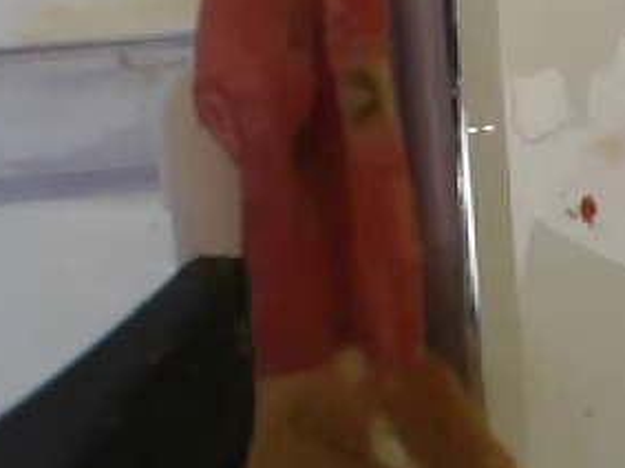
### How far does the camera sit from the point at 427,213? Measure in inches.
8.6 inches.

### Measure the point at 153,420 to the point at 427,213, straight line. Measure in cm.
About 13.0 centimetres apart.

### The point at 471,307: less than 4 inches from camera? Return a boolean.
False

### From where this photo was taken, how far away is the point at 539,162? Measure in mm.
The point at 539,162 sits about 233 millimetres away.

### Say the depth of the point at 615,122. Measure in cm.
The depth is 22.8 centimetres.

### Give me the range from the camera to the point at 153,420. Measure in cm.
I'd estimate 9.4 centimetres.

